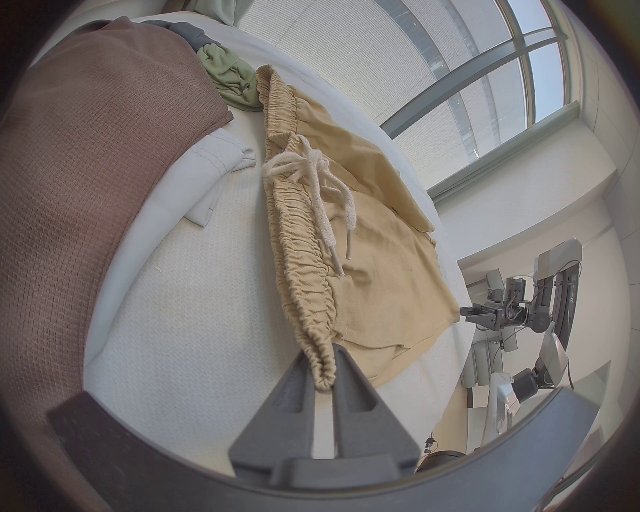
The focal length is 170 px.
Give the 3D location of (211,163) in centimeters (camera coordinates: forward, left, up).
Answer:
(9.7, 7.4, 6.3)

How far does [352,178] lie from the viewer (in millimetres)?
190

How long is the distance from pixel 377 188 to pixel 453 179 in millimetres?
2002

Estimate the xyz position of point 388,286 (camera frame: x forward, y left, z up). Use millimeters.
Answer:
(177, -73, -32)

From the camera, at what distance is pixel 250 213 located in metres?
0.121

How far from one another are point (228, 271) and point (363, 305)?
106 mm

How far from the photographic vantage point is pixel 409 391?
15.8 cm

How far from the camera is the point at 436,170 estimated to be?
1.544 meters

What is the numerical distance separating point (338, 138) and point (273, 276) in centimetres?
15.0

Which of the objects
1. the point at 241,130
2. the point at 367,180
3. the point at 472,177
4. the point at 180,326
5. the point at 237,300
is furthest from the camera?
the point at 472,177

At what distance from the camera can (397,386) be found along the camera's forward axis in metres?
0.147

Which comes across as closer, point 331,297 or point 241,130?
point 331,297

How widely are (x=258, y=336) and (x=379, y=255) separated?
0.481 ft

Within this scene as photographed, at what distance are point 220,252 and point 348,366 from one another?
0.093 meters

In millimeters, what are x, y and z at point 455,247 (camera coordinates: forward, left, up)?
(1633, -1527, 101)

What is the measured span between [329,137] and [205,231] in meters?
0.146

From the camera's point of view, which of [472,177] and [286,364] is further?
[472,177]

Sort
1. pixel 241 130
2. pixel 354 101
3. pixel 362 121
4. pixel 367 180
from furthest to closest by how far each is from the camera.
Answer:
pixel 354 101, pixel 362 121, pixel 367 180, pixel 241 130

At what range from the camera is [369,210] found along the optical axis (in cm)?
19.9

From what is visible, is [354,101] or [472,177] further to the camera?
[472,177]

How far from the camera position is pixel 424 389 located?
0.179 metres

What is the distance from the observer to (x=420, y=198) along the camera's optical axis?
0.729 m

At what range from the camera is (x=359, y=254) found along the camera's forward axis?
15.5 cm
